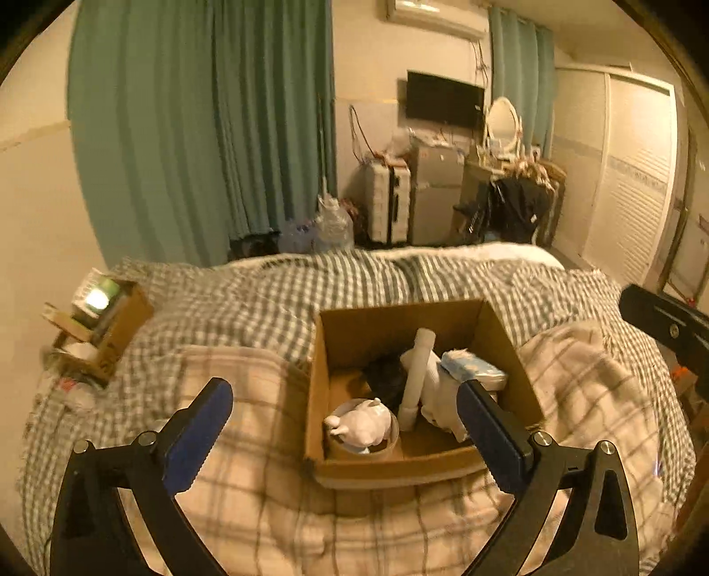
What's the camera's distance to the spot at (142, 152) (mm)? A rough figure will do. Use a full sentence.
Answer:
From where the picture was taken, the spot at (142, 152) is about 779 mm away.
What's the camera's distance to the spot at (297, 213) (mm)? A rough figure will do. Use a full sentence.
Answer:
From where the picture was taken, the spot at (297, 213) is about 2235 mm away.
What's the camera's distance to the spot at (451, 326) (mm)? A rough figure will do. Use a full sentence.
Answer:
From where the picture was taken, the spot at (451, 326) is about 341 mm away.
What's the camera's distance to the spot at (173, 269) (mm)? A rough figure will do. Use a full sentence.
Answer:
From where the picture was taken, the spot at (173, 269) is about 561 mm away.
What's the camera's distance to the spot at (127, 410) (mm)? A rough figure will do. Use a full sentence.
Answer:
From where the picture was taken, the spot at (127, 410) is about 283 mm away.
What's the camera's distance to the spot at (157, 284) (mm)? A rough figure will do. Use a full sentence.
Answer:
From where the picture was taken, the spot at (157, 284) is about 523 mm away.
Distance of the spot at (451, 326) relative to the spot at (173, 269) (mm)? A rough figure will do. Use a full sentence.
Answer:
The vector from the spot at (173, 269) to the spot at (451, 326) has a length of 605 mm.
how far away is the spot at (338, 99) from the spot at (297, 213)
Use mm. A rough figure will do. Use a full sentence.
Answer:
A straight line from the spot at (297, 213) to the spot at (338, 99) would be 1051 mm long.
